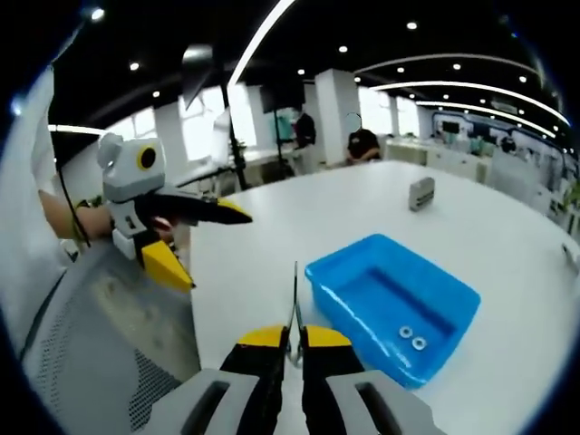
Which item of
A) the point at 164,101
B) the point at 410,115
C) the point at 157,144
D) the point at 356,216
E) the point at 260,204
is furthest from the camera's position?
the point at 410,115

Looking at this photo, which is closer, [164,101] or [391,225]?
[391,225]

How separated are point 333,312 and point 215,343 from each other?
138 mm

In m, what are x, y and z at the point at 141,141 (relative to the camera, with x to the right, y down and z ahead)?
(-0.152, -0.091, 0.133)

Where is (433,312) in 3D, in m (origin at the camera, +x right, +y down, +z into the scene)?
(0.163, 0.092, 0.163)

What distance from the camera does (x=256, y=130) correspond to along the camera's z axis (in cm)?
366.0

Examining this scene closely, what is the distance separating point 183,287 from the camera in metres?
0.105

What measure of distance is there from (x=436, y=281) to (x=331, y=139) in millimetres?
4094

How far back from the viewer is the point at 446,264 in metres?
0.232

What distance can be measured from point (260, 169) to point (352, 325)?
2.707 meters

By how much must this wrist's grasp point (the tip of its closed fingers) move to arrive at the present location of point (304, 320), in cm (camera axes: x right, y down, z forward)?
(0.9, 3.9, 7.8)

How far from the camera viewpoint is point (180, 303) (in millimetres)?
234

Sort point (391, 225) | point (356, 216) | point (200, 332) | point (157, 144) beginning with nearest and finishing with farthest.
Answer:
point (157, 144), point (200, 332), point (391, 225), point (356, 216)

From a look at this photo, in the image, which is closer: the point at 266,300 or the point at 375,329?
the point at 375,329

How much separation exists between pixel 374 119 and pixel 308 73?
2166 millimetres

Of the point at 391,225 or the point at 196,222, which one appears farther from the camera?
the point at 391,225

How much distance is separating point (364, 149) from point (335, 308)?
2.310m

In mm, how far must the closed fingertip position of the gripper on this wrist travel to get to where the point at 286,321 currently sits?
91

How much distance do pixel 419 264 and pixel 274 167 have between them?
8.303 feet

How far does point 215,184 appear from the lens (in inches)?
80.50

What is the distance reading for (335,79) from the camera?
2827 millimetres

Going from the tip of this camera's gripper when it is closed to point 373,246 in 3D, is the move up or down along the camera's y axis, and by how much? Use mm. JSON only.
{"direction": "up", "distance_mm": 42}

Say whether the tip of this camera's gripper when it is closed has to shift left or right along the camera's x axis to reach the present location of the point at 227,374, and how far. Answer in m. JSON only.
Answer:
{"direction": "left", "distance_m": 0.027}

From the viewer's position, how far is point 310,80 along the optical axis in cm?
348.9

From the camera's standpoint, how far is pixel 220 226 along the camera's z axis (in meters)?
0.467

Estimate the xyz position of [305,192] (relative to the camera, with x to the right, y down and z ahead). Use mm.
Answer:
(44, -128, 613)

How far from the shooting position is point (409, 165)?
90.5 cm
